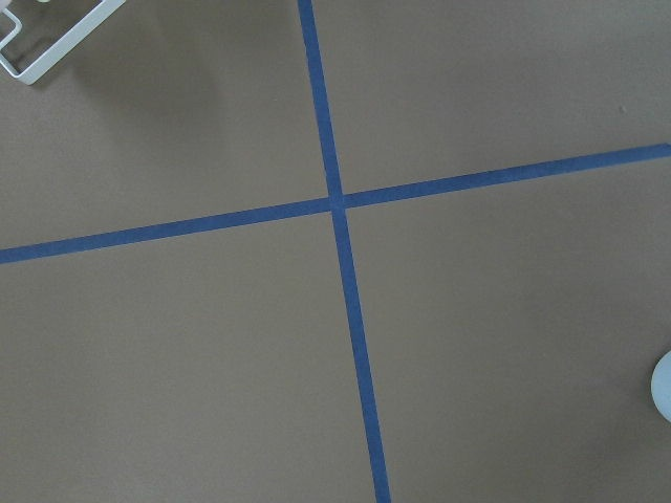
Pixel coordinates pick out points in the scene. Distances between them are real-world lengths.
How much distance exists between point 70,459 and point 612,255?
0.407 m

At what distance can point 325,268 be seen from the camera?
0.342m

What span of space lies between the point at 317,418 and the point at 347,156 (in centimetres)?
18.5

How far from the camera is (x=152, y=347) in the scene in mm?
345

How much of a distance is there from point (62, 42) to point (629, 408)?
471 millimetres

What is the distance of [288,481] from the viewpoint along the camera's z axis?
1.120 feet

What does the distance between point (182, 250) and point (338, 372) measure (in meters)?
0.139

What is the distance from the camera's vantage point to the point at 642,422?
0.336m

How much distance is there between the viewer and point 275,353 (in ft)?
1.124

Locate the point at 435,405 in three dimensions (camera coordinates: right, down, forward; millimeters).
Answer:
(69, 105, 340)

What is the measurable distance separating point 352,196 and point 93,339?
209 mm

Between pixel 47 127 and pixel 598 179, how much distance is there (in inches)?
15.38

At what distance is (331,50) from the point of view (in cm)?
34.4

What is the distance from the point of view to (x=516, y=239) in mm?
339

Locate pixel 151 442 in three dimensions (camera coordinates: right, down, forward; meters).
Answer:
(-0.130, 0.133, 0.344)

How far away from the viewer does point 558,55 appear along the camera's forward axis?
13.39 inches

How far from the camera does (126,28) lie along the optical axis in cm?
34.8

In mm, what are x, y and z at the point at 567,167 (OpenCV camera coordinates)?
(161, -61, 339)
